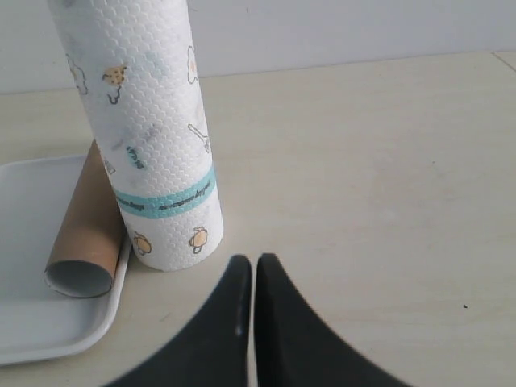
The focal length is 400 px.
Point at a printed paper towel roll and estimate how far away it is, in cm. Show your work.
Pixel: (146, 130)
Edges: (96, 140), (202, 105)
Apparent size = √((202 - 96)² + (140 - 105)²) = 112 px
Physical size ≈ 7.7 cm
Distance = focal length · physical size / apparent size = 400 · 7.7 / 112 = 27.5 cm
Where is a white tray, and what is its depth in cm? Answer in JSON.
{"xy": [32, 323], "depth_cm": 31.3}
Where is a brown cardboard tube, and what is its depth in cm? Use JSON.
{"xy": [87, 234], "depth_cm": 32.0}
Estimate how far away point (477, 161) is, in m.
0.414
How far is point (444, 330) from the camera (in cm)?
27.3
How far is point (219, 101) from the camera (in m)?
0.595
